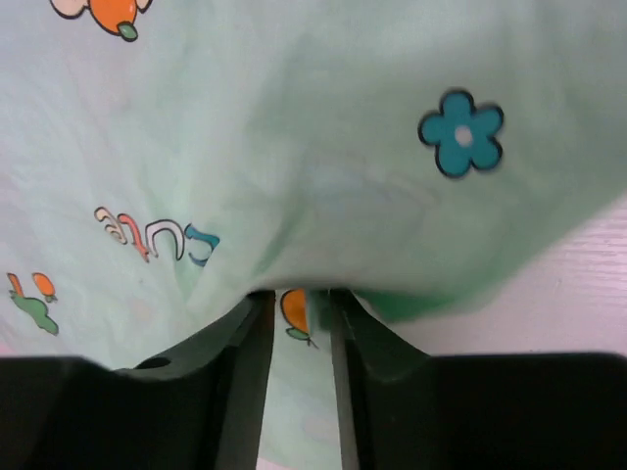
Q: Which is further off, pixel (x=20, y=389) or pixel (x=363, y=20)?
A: pixel (x=363, y=20)
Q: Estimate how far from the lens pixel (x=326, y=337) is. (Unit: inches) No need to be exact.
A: 7
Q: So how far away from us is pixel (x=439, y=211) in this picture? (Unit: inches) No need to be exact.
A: 5
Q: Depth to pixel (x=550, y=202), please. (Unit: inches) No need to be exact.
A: 4
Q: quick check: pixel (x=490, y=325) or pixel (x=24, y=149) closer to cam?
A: pixel (x=490, y=325)
